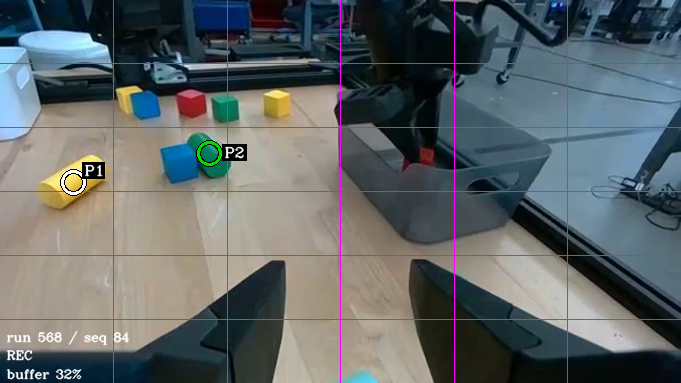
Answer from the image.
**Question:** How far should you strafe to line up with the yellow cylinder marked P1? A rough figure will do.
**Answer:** left by 24 centimetres

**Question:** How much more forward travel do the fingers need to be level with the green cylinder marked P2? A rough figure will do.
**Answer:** 31 centimetres

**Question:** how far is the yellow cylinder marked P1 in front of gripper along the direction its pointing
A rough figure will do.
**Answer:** 25 centimetres

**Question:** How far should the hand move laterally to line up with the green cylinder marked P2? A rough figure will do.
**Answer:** left by 12 centimetres

